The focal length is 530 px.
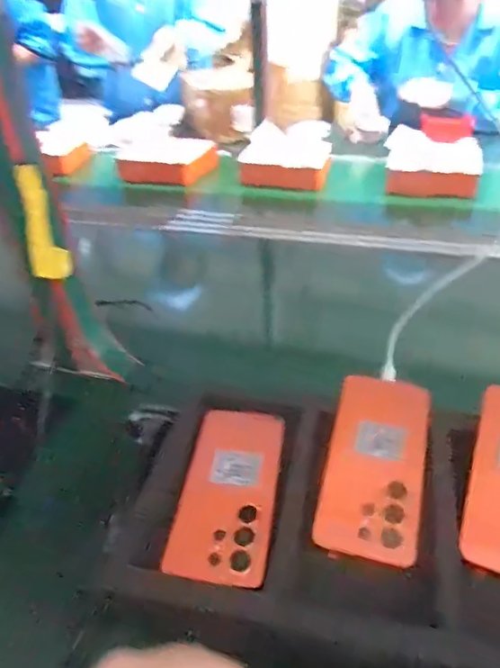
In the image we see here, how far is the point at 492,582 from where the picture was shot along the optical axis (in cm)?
37.8

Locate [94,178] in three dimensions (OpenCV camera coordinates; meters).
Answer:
(-0.419, -0.419, 1.425)

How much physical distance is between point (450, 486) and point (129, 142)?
138.0 centimetres

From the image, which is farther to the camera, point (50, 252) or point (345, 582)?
point (50, 252)

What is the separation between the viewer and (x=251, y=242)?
2458 mm

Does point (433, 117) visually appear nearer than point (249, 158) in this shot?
No

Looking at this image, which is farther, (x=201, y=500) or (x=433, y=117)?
(x=433, y=117)

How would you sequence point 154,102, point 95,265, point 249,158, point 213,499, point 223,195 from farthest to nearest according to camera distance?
point 95,265
point 154,102
point 223,195
point 249,158
point 213,499

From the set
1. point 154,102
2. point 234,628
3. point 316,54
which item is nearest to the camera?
point 234,628

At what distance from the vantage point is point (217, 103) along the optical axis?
155.6 centimetres

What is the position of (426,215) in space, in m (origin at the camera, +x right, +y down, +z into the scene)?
(0.397, -0.265, 1.186)

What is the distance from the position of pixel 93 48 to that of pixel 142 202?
22.40 inches

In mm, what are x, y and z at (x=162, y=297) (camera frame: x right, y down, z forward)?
(-394, -164, 2372)

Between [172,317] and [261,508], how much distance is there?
6.565 feet

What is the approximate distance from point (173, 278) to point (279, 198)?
1.152 metres

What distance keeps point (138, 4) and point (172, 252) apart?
0.952m

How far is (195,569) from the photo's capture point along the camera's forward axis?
0.394 metres

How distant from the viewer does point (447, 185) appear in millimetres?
1156

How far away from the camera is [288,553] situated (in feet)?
1.324

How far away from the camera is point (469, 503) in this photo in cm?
41.7

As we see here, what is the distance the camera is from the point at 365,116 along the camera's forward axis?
58.94 inches

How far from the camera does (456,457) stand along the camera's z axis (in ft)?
1.464

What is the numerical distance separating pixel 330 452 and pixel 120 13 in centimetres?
166.0
